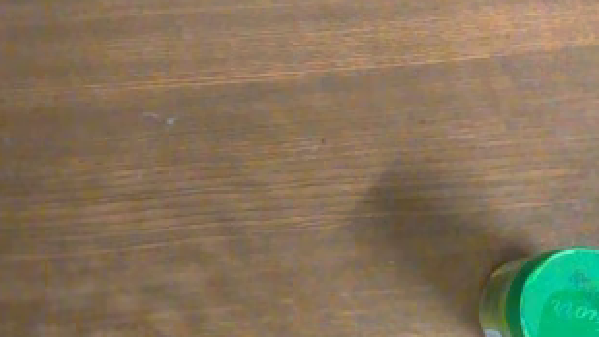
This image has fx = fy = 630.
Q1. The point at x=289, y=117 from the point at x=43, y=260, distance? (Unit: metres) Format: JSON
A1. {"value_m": 0.190}

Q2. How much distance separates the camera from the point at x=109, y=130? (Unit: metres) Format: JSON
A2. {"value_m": 0.433}

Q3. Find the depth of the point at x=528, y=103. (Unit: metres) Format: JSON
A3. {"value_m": 0.425}

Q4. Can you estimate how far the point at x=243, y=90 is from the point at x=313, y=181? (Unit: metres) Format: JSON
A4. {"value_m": 0.080}

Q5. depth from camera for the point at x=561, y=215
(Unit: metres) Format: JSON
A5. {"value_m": 0.407}

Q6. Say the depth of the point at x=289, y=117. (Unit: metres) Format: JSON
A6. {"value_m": 0.430}

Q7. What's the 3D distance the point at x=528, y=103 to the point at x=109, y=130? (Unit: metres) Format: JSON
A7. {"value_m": 0.285}

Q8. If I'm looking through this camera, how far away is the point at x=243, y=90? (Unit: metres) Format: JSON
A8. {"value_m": 0.436}

